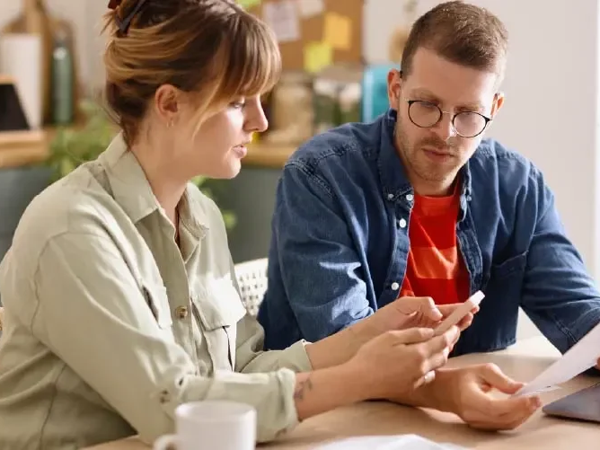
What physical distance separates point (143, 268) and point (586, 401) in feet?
1.79

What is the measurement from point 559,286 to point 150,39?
0.78 metres

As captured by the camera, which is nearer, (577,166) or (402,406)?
(402,406)

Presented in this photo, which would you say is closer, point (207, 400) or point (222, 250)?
point (207, 400)

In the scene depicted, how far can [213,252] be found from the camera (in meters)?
1.82

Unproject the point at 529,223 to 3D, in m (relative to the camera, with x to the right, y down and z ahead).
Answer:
(0.34, 0.00, 2.12)

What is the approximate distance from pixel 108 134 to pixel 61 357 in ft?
6.37

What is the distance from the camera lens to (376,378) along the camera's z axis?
1503 millimetres

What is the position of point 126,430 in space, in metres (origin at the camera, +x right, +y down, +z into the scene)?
(-0.20, 0.23, 1.58)

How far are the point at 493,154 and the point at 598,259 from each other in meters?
1.10

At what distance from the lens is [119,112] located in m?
1.68

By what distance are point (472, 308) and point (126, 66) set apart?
1.60 feet

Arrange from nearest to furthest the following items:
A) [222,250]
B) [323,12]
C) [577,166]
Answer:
[222,250], [577,166], [323,12]

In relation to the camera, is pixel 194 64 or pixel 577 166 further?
pixel 577 166

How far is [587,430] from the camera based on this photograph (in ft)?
5.13

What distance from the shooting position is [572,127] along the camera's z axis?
10.2ft

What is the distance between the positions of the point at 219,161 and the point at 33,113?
2.40 metres

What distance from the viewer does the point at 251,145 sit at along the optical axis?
356 cm

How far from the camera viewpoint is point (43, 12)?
4054mm

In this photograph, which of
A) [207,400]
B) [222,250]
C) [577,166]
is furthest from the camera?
[577,166]

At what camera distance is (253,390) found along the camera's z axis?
1.45m

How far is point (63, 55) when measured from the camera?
4.03 meters

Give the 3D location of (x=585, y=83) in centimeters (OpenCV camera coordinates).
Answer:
(61, -30, 309)
